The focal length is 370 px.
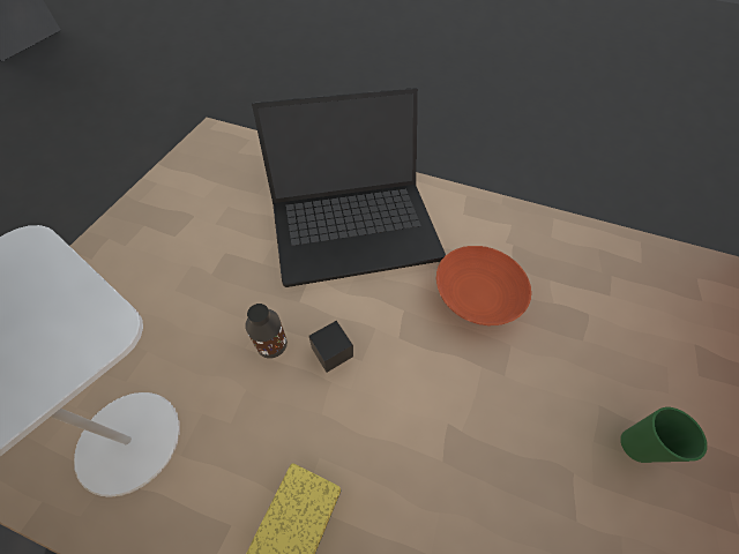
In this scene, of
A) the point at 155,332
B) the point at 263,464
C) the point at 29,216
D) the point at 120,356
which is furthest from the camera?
the point at 29,216

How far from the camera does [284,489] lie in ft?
1.544

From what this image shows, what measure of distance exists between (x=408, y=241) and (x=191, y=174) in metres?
0.517

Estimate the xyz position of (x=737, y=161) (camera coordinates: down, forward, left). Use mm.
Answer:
(-617, 1974, -1955)

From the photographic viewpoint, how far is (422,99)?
219.9 centimetres

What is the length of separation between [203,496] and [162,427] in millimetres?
115

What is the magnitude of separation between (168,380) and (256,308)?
196mm

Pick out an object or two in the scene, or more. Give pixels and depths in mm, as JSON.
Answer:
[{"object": "bowl", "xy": [483, 285], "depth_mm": 692}, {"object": "cup", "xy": [670, 433], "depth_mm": 516}, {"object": "bottle", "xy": [266, 331], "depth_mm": 538}, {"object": "cube", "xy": [331, 346], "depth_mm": 564}]

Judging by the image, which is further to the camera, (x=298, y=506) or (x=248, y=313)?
(x=248, y=313)

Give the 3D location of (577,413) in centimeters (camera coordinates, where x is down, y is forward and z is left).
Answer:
(21.0, 57.0, -32.0)

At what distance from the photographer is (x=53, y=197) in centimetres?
165.5

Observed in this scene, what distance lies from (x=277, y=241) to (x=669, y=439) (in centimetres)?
69.8

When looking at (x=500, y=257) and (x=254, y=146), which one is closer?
(x=500, y=257)

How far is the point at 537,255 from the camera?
74.2 cm

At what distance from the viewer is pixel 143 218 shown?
761 millimetres

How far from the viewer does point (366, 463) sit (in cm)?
52.1

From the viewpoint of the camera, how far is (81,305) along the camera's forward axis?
0.315 m

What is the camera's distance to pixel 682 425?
19.59 inches
